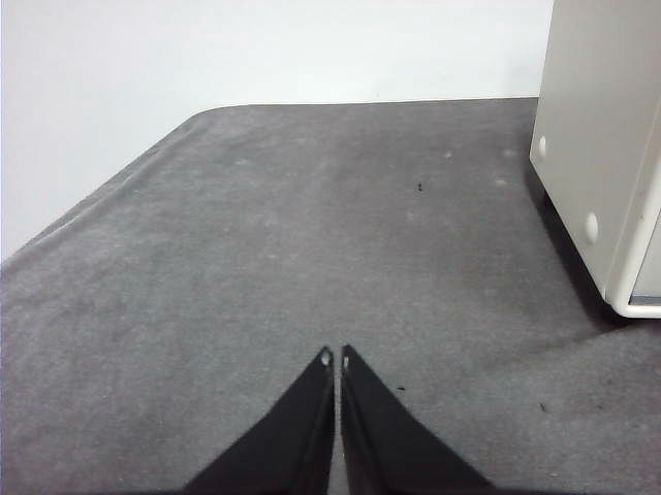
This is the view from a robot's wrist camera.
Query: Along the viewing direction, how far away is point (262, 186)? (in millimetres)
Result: I'd say 487 millimetres.
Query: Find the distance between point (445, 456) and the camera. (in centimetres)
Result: Its depth is about 7.3 centimetres.
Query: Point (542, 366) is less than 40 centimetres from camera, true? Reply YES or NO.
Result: YES
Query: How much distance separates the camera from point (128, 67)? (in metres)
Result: Maybe 0.696 metres.
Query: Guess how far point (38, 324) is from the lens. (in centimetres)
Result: Roughly 32.7 centimetres from the viewpoint.
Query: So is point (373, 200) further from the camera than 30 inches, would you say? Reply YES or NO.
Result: NO
